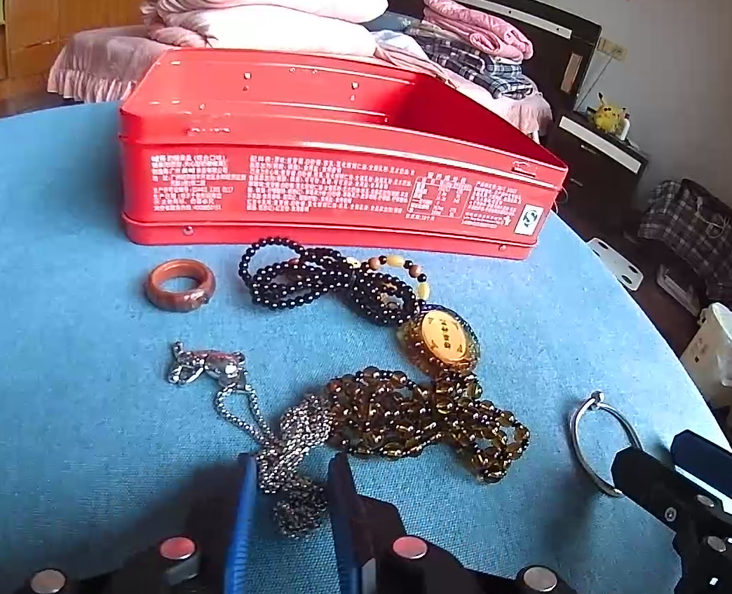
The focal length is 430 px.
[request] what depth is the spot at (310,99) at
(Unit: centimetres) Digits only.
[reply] 37.9
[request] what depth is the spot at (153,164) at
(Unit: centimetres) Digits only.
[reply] 16.6
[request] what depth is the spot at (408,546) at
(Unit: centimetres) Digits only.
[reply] 7.3
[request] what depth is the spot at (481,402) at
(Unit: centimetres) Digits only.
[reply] 14.9
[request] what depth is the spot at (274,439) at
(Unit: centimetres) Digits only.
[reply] 12.8
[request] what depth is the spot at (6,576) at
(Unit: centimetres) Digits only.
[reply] 6.7
